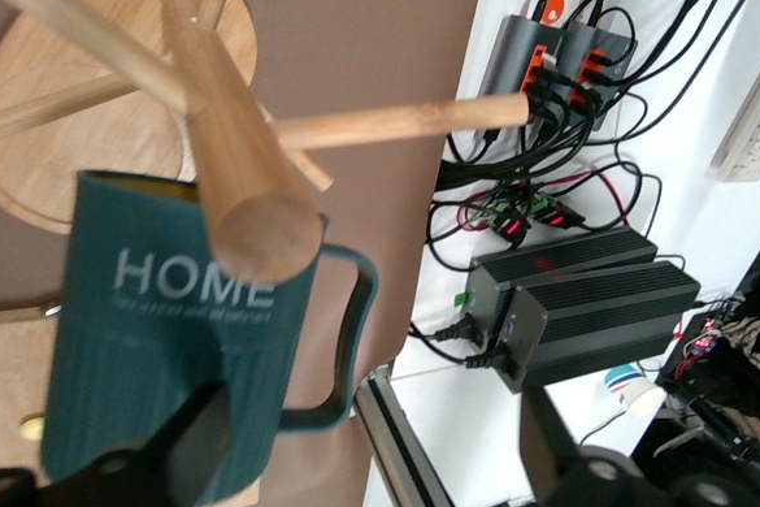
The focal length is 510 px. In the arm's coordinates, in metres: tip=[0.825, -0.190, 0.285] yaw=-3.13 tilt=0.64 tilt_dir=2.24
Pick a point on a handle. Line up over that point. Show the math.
Handle: pixel (317, 419)
Going straight down, the gripper lands at: (235, 121)
Error right in the picture ≈ -0.013 m, after correcting for the viewing angle (in raw pixels, the point is right of the landing spot)
Error up in the picture ≈ -0.038 m
Picture right, in the arm's axes = (cos(yaw), sin(yaw)) = (cos(-3.13), sin(-3.13)) = (-1.000, -0.012)
Picture up, in the arm's axes = (-sin(yaw), cos(yaw)) = (0.012, -1.000)
Move = error right × picture right + error up × picture up = -0.013 × (-1.000, -0.012) + (-0.038) × (0.012, -1.000) = (0.013, 0.038) m
Goal = tip + move = (0.825, -0.190) + (0.013, 0.038) = (0.838, -0.152) m
Length of the move = √(0.013² + 0.038²) = 0.040 m
Already lined up (within 0.02 m)? 0.040 ≥ 0.02, so no
